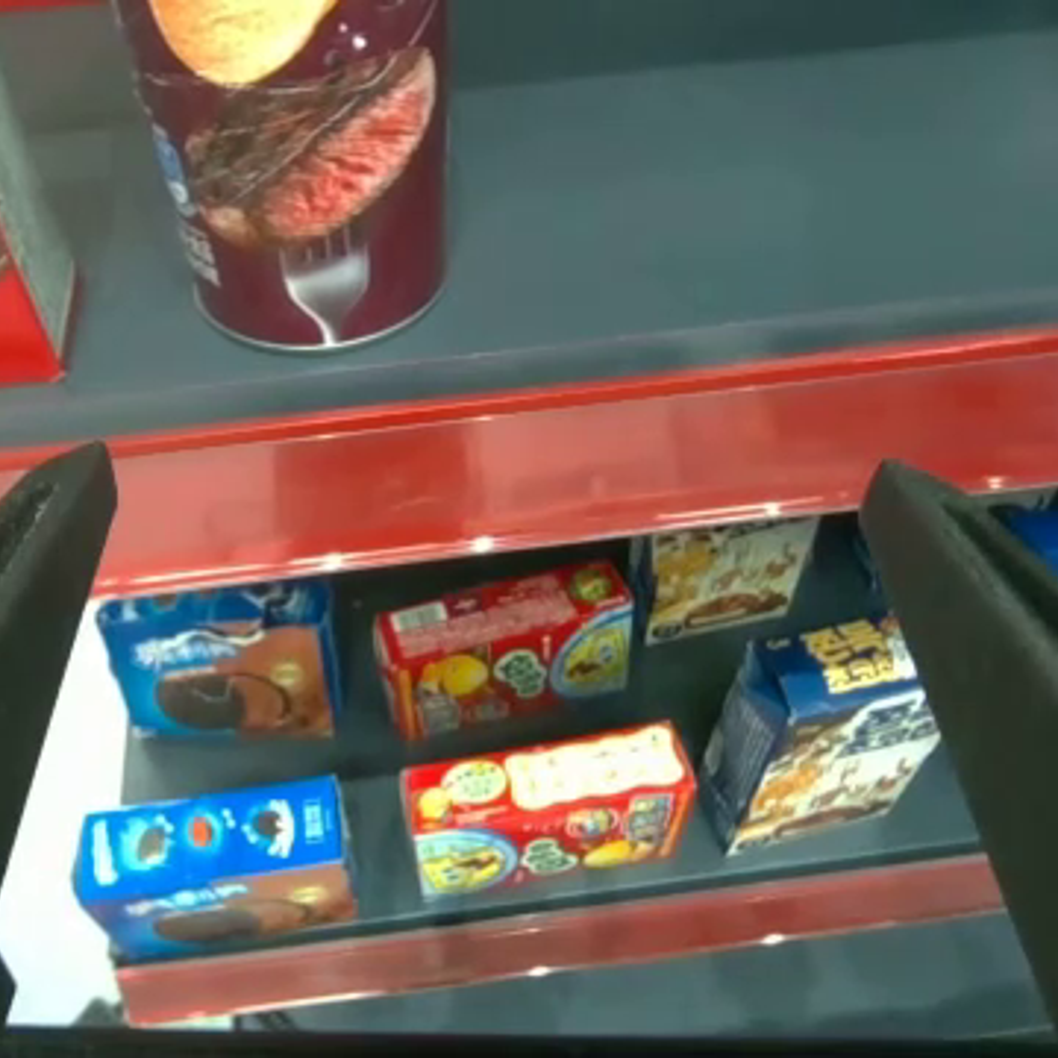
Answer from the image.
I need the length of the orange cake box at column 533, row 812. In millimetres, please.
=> 134 millimetres.
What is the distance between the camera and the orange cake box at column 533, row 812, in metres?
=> 0.443 metres.
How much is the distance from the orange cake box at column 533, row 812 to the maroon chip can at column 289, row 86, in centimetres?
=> 34.9 centimetres.
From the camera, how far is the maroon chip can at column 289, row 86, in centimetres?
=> 17.0 centimetres.
